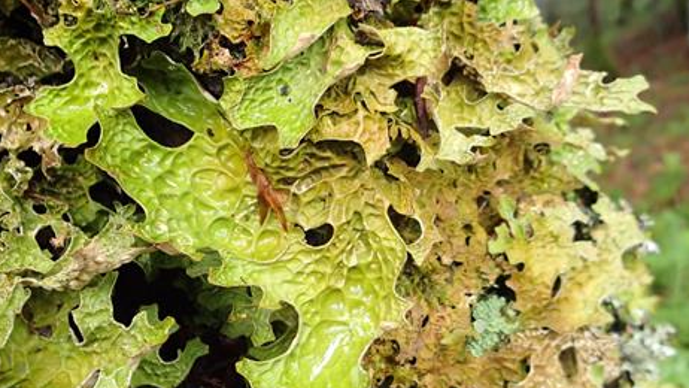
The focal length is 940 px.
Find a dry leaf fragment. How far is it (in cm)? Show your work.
Location: (266, 194)
Endpoints: (246, 154), (284, 232)
Size in pixels = √((284 - 246)² + (232 - 154)²) = 87 px
Real size ≈ 2.2 cm
Depth = focal length × real size / size in pixels = 940 × 2.2 / 87 = 23.8 cm
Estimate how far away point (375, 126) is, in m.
0.24
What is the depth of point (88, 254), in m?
0.23
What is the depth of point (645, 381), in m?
0.33
